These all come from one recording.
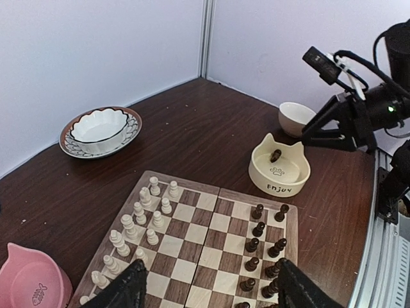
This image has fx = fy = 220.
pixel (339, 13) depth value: 449 mm
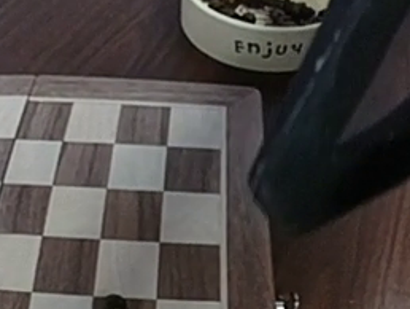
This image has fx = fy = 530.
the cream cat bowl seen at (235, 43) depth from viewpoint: 365 mm
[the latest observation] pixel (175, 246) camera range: 259 mm
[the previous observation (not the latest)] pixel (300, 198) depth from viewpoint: 403 mm
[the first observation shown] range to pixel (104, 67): 506 mm
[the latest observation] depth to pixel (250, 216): 272 mm
